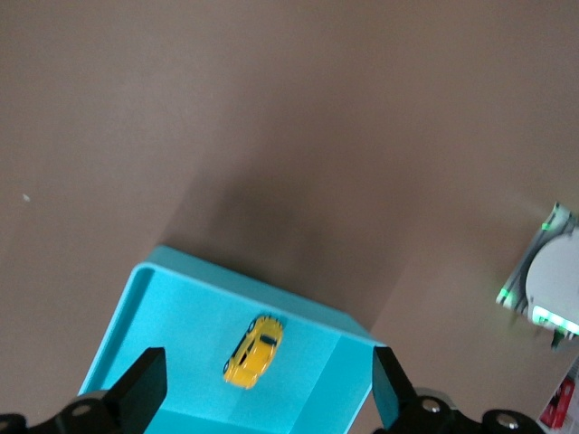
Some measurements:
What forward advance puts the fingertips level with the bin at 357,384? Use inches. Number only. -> 11.1
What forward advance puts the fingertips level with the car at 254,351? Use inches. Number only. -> 11.3
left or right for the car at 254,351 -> left
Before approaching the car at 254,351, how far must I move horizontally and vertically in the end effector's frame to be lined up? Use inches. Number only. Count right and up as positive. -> [-1.6, -5.4]
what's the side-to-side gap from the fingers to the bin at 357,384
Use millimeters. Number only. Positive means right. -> 96
